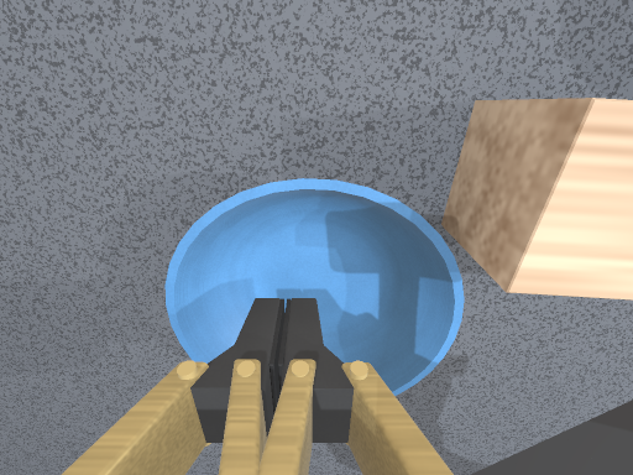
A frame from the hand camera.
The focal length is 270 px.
Compared with the block near (548, 196), is the spot at pixel (38, 372) closer to the camera?

no

Is the gap between the camera and the bowl near (325, 256) smaller than 18 centimeters?

yes

Find the depth of the spot at pixel (440, 183). Roughly is fine. Tell me briefly.

About 10 centimeters.

Give the depth of the spot at pixel (364, 176) relative to the camera. Roughly is fine. Tell me briefly.

10 centimeters.

Say which is more distant from the camera: the spot at pixel (385, 252) or the spot at pixel (506, 360). Tell me briefly.

Probably the spot at pixel (506, 360).

Is it more than 7 centimeters from the camera to the spot at pixel (383, 191)?

yes

What distance is the spot at pixel (219, 115) from the camera at? Roughly is fine. Tell me briefly.

Somewhere near 10 centimeters.

Based on this photo, what's the distance between the spot at pixel (38, 372) and the spot at pixel (364, 176)? Roughly is fine. Tell me briefly.

Roughly 21 centimeters in a straight line.

